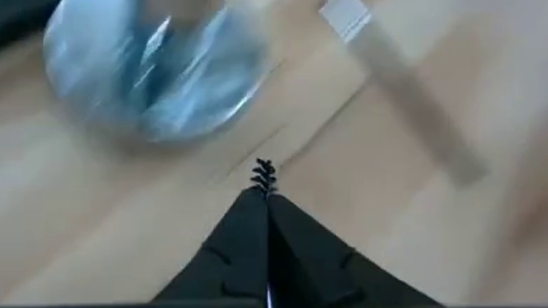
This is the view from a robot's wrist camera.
From the lens, the brush at x=406, y=88 is about 27.8 centimetres away.
From the lens, the point at x=117, y=222 is about 19.2 centimetres away.
From the lens, the point at x=333, y=41 is about 28.2 centimetres away.
